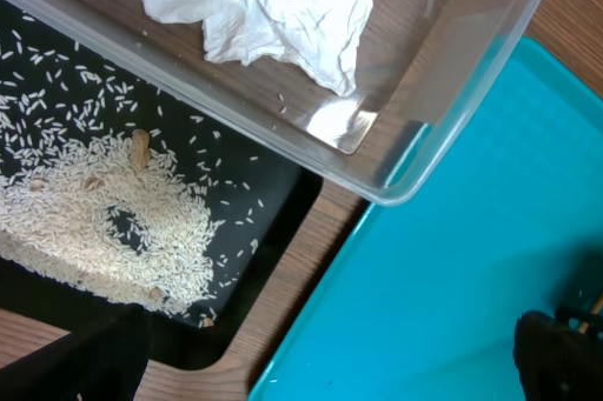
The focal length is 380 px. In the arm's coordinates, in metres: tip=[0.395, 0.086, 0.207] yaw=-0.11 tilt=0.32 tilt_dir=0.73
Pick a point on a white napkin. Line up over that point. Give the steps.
White napkin: pixel (292, 19)
Where the gripper would land: (274, 176)
Offset right in the picture ≈ 0.014 m
Offset up in the picture ≈ 0.112 m
Picture right, in the arm's axes = (cos(yaw), sin(yaw)) = (cos(-0.11), sin(-0.11)) = (0.994, -0.110)
Picture up, in the arm's axes = (-sin(yaw), cos(yaw)) = (0.110, 0.994)
Move = offset right × picture right + offset up × picture up = 0.014 × (0.994, -0.110) + 0.112 × (0.110, 0.994) = (0.026, 0.110) m
Target = tip + move = (0.395, 0.086) + (0.026, 0.110) = (0.421, 0.196) m
Distance to move = √(0.026² + 0.110²) = 0.113 m
Already lined up (within 0.02 m)? 0.113 ≥ 0.02, so no
